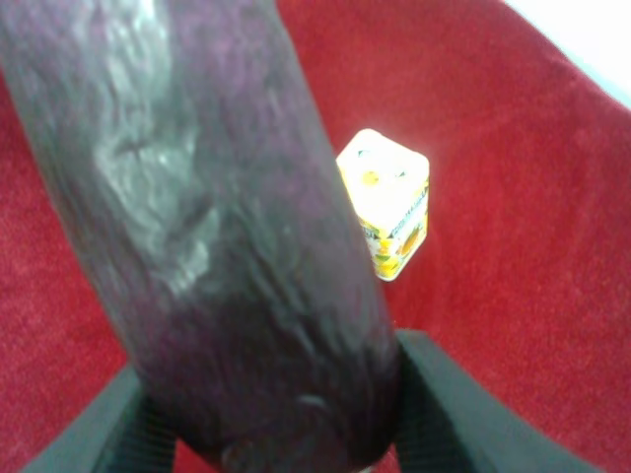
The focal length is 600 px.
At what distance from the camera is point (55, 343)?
1.208 ft

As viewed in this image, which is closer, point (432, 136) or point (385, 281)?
point (385, 281)

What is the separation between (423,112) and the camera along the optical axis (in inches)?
16.15

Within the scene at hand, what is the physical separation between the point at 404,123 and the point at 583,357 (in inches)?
7.27

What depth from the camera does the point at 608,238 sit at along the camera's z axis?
0.354m

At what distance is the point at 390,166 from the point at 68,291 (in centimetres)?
21.8

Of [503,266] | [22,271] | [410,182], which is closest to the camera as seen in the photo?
[410,182]

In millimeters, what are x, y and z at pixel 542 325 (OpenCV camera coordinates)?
(122, 42, 335)

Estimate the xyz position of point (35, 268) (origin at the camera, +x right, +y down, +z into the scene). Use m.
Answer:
(-0.185, 0.013, 0.394)

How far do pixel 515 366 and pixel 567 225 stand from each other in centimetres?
9.4

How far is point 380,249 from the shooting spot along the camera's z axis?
32.4 centimetres

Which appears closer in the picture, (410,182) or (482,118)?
(410,182)

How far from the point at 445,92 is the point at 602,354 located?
0.198 metres

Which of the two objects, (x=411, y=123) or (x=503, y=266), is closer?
(x=503, y=266)

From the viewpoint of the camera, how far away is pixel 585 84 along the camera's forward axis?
40.5 cm

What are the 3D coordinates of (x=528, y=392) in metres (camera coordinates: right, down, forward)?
(0.109, 0.075, 0.320)

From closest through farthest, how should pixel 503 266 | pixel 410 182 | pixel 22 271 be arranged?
pixel 410 182 → pixel 503 266 → pixel 22 271

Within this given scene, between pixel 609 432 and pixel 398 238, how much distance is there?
143 millimetres

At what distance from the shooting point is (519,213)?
0.368 metres

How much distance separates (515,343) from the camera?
0.333m

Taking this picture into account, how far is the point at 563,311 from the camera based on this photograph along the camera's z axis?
0.338 metres

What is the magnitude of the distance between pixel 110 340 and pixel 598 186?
308 millimetres

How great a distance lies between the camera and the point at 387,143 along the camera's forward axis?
32.1 cm
